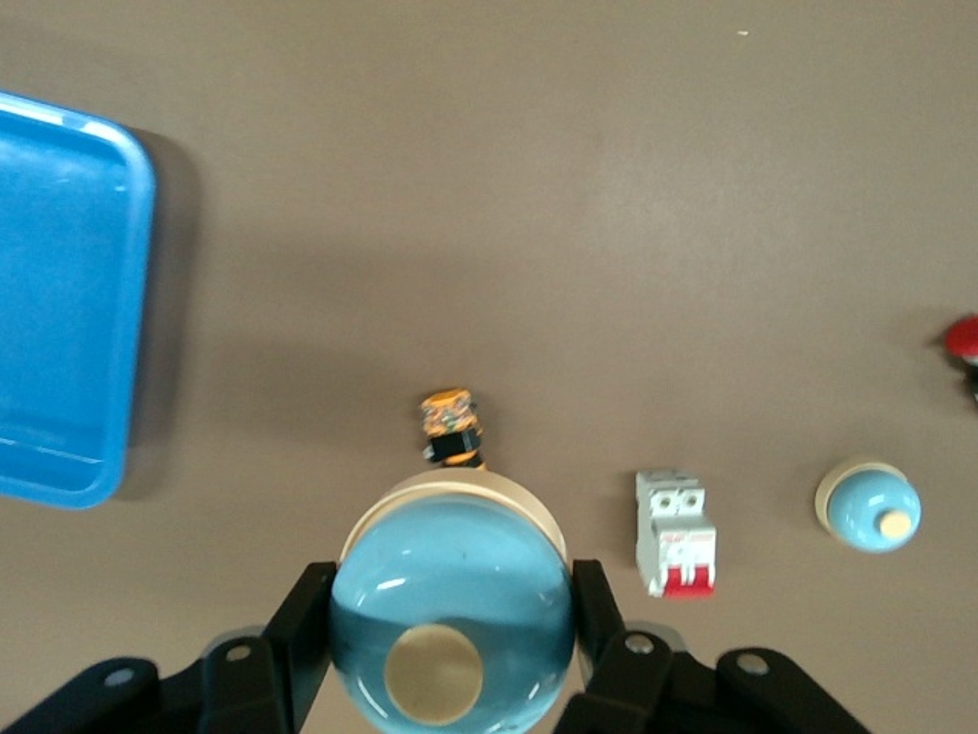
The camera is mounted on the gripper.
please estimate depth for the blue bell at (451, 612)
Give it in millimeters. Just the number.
125
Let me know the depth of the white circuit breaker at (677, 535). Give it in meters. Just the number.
0.373
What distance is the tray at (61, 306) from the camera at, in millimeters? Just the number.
404
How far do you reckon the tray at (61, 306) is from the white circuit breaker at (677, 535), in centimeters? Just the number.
44.1
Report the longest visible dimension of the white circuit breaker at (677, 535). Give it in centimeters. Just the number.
8.2
